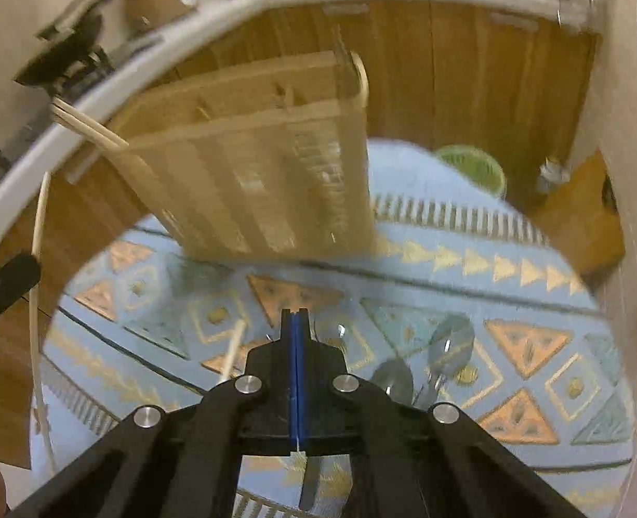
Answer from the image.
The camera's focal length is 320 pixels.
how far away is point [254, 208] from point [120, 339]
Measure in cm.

19.3cm

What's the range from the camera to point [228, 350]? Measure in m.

0.246m

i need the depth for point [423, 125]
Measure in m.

1.025m

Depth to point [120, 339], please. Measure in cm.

26.6cm

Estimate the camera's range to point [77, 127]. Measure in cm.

15.4cm

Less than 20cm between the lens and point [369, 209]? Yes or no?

no

